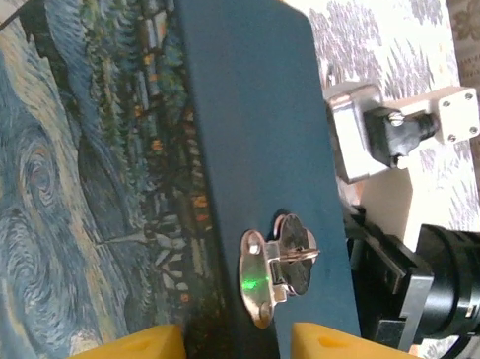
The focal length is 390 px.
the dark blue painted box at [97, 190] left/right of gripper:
left
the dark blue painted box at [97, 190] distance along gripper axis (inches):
1.2
